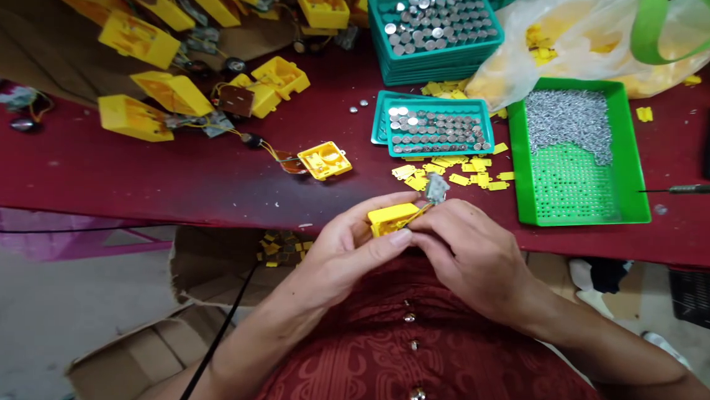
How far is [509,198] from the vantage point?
8.79 inches

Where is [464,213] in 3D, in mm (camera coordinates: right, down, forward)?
(80, 14, 133)

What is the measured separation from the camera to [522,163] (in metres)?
0.205

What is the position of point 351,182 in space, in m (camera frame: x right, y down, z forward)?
(-0.002, -0.028, 0.252)

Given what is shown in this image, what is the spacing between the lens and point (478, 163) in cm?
22.8

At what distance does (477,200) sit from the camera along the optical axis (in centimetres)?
22.9

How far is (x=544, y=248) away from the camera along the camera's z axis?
217 mm

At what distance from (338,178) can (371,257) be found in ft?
0.501

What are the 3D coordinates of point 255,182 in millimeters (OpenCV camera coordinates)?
(-113, -28, 269)

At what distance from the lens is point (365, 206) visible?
17.2 cm

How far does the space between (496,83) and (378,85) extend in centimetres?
14.7

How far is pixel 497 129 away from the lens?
0.233 meters

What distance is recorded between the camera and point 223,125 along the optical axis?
0.264 metres

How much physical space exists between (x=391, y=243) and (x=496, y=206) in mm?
183

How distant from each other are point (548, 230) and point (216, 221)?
1.332ft

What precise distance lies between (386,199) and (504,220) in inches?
6.81

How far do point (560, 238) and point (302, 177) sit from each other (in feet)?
1.135

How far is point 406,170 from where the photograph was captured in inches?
9.44
